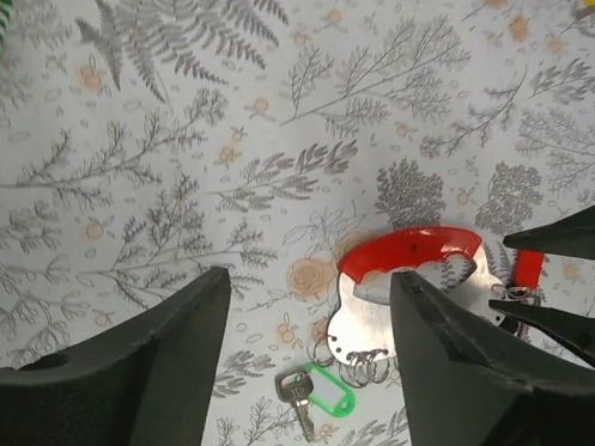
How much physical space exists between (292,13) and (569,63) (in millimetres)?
249

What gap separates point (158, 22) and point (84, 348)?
0.273 meters

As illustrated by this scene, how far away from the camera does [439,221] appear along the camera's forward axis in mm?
353

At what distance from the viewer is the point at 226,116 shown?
0.314m

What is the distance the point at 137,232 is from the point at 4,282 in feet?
0.257

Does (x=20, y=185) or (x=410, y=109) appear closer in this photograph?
(x=20, y=185)

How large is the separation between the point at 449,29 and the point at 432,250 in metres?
0.176

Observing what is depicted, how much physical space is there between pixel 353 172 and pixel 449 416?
26.0cm

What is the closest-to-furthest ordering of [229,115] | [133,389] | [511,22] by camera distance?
[133,389] → [229,115] → [511,22]

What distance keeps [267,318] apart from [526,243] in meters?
0.172

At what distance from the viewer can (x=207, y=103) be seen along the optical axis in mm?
311

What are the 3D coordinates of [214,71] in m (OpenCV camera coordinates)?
(-0.055, -0.102, 0.313)

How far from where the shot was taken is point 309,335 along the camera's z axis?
323mm

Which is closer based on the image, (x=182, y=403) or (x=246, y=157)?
(x=182, y=403)

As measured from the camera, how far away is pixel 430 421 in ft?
0.328

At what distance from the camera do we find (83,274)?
0.287 m

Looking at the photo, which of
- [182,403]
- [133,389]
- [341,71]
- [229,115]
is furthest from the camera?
[341,71]

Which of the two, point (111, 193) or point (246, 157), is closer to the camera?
point (111, 193)

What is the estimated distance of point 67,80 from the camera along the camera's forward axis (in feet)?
0.949

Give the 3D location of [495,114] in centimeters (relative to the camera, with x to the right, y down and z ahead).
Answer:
(16.1, -8.9, 37.0)

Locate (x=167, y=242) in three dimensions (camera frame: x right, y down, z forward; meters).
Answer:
(-0.083, 0.012, 0.301)

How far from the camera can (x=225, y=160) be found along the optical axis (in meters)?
0.312

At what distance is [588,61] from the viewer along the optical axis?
398 mm
